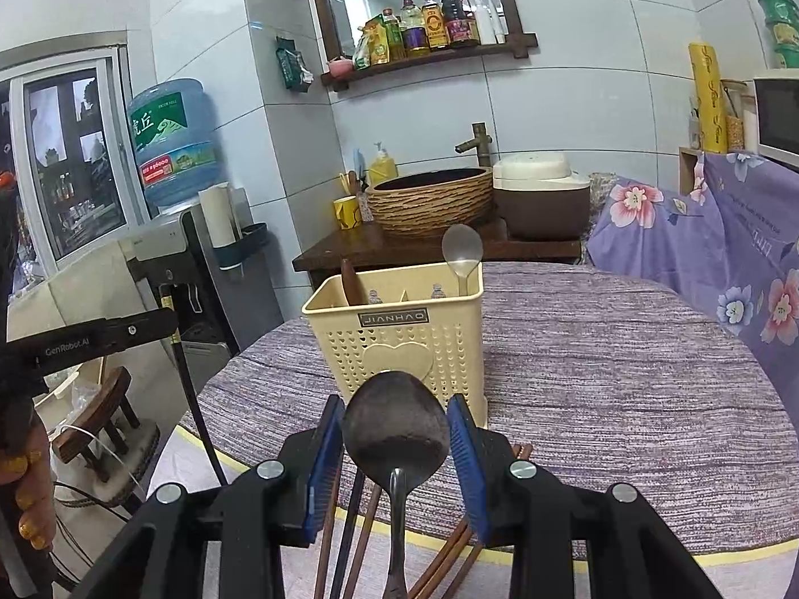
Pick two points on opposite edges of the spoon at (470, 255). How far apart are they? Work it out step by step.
True size ≈ 3.1 cm
Opposite edges: (448, 265), (483, 251)
Apparent size = sqrt((483 - 448)^2 + (265 - 251)^2) = 38 px
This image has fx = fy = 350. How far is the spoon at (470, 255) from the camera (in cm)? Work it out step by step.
Depth = focal length * true size / apparent size = 350 * 3.1 / 38 = 28.6 cm
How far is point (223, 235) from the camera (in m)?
0.844
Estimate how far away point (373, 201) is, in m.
0.906
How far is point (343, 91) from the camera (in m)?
1.113
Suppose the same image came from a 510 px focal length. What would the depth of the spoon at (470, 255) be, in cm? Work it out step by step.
Depth = focal length * true size / apparent size = 510 * 3.1 / 38 = 41.6 cm
